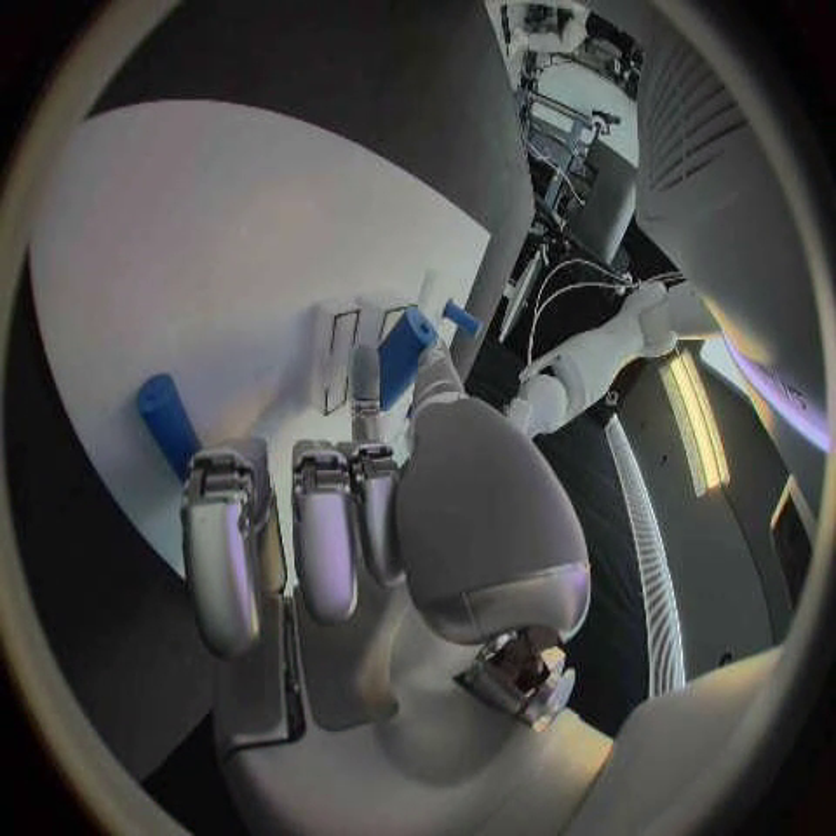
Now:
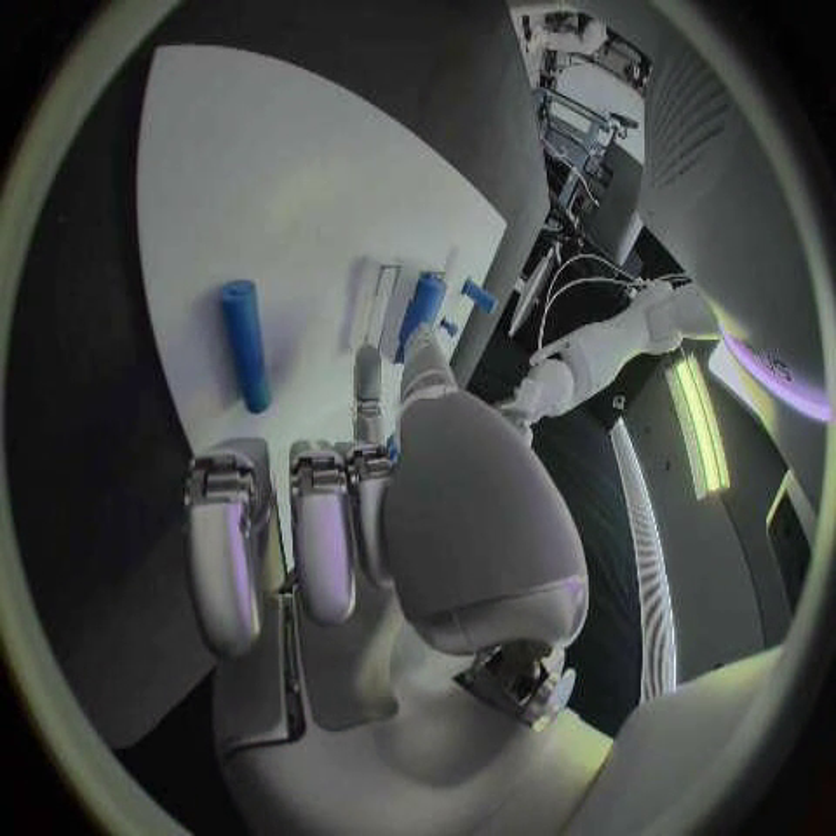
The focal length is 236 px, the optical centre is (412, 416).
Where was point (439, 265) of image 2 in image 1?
[412, 296]
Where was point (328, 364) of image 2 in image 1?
[287, 427]
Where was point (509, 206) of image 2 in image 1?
[491, 216]
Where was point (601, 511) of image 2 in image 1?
[600, 510]
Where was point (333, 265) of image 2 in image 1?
[275, 325]
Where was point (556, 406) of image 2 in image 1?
[549, 424]
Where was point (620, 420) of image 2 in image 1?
[615, 416]
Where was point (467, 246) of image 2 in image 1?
[445, 266]
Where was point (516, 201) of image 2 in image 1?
[499, 209]
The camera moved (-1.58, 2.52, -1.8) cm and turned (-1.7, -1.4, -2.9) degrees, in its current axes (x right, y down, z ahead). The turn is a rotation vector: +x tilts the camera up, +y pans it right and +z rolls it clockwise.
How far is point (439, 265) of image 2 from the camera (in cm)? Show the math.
In image 1: (412, 296)
Lens distortion: too large to triangulate
Estimated depth ≈ 20.1 cm
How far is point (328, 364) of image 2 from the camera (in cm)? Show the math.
In image 1: (287, 427)
Lens distortion: too large to triangulate
Estimated depth ≈ 15.0 cm
